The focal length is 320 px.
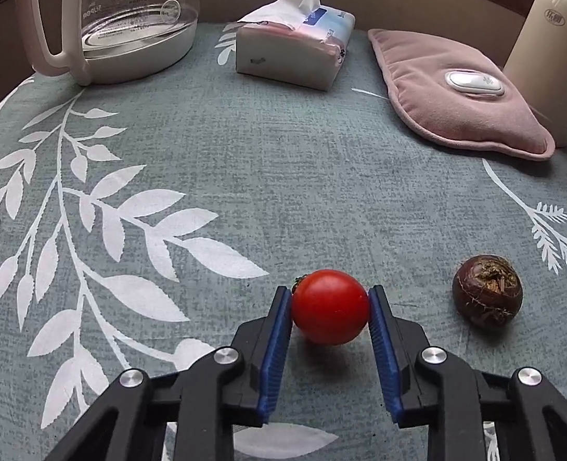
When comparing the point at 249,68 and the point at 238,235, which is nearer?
the point at 238,235

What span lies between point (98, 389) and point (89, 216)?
93 millimetres

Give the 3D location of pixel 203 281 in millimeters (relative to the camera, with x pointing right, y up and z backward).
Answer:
(-37, -23, -143)

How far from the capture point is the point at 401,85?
24.2cm

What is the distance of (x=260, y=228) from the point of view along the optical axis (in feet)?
0.534

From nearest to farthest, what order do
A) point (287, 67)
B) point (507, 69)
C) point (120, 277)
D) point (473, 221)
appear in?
point (120, 277), point (473, 221), point (287, 67), point (507, 69)

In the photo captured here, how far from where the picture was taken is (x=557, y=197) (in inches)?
7.93

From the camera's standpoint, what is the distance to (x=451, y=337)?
0.132 metres

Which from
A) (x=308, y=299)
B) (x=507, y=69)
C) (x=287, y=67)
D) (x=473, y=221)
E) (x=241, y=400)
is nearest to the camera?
(x=241, y=400)

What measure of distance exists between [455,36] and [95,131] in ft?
1.814

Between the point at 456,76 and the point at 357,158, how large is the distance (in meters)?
0.153

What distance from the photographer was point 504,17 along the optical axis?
379 millimetres

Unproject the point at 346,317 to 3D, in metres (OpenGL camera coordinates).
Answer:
(0.022, -0.031, -0.109)

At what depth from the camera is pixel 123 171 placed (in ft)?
0.583

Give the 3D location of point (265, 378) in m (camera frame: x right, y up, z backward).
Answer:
(-0.006, -0.038, -0.078)

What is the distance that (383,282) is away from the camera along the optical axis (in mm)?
150

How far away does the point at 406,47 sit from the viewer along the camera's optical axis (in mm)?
285

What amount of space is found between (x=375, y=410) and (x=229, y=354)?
2.78 inches

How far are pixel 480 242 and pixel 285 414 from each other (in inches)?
5.76

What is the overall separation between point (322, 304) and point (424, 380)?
0.152 feet

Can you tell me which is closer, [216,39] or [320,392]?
[320,392]

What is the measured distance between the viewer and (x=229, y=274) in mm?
146
